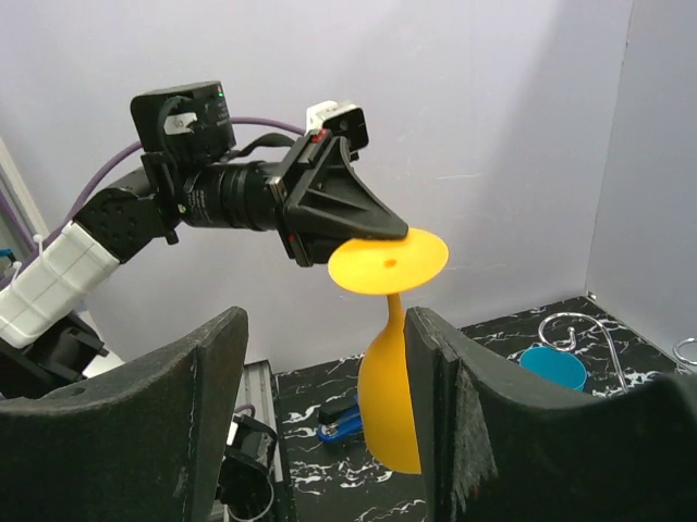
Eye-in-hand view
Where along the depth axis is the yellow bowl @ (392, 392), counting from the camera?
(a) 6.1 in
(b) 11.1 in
b
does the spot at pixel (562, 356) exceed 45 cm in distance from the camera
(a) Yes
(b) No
a
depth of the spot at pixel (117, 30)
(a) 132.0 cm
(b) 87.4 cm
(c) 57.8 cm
c
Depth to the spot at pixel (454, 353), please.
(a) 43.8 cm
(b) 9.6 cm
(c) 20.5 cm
b
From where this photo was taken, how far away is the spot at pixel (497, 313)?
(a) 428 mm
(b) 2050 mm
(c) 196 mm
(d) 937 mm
d
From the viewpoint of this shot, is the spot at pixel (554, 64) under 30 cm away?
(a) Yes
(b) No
b
